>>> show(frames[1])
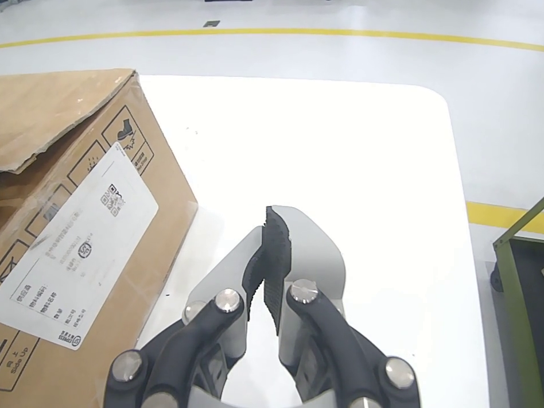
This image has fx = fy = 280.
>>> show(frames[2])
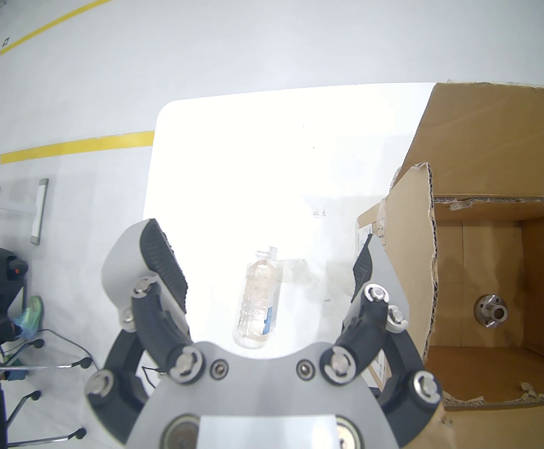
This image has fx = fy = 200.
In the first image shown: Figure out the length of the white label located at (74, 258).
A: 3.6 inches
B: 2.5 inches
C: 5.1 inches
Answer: C: 5.1 inches
